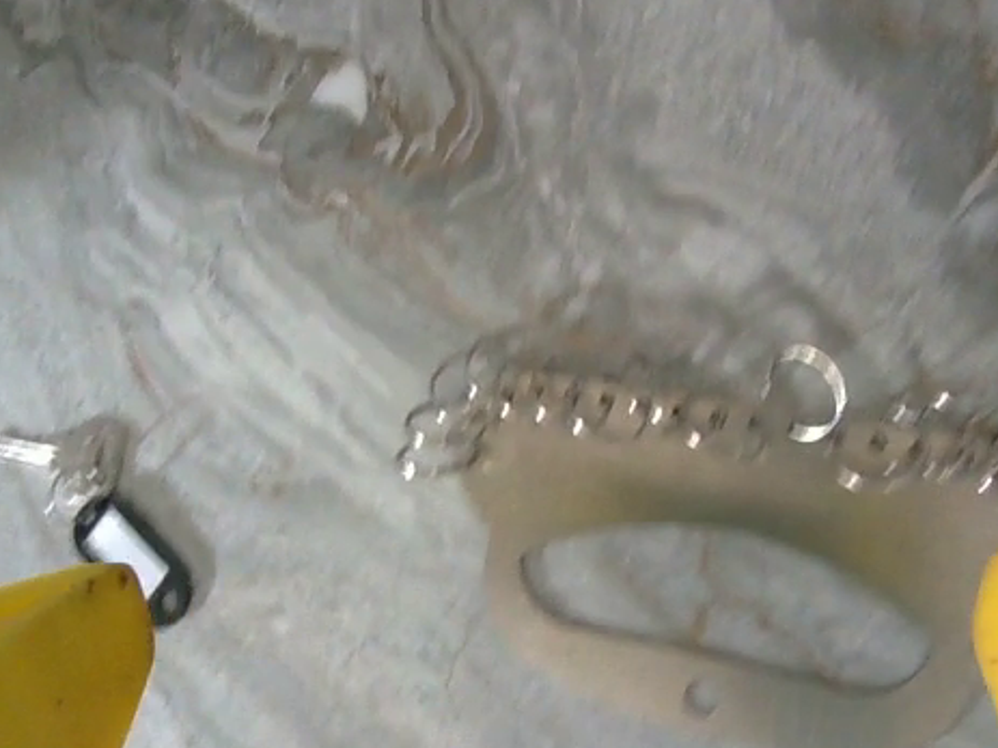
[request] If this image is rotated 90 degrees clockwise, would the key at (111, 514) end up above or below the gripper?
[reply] above
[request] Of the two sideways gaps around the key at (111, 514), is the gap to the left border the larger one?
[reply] no
